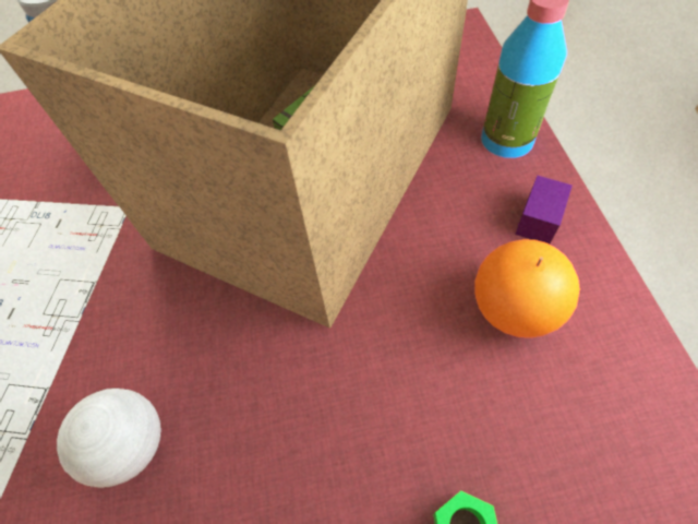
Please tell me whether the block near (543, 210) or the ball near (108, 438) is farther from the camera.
The block.
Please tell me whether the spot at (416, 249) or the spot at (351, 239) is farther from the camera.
The spot at (416, 249).
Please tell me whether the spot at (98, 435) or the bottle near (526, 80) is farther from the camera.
The bottle near (526, 80).
